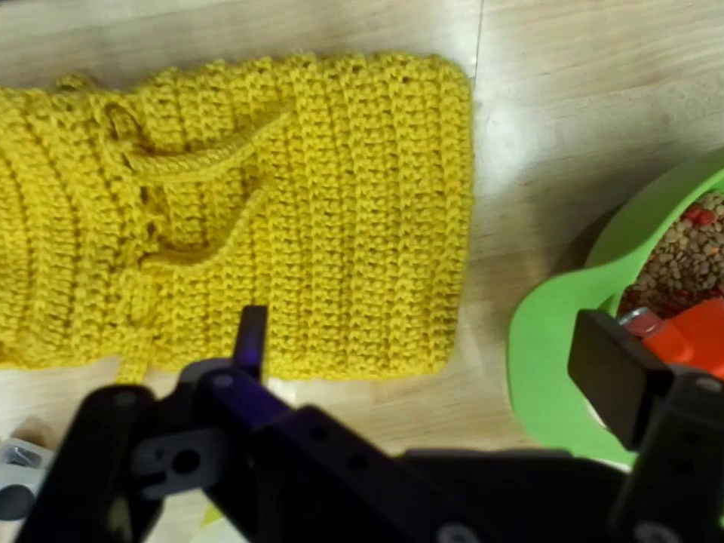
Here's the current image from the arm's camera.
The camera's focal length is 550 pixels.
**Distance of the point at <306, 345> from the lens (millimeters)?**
about 301mm

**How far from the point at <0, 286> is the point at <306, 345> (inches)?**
about 6.3in

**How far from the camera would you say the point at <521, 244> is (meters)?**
about 0.326m

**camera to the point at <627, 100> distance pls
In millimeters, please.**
about 315mm

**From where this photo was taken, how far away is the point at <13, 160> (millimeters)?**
about 262mm

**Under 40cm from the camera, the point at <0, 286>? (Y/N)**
Y

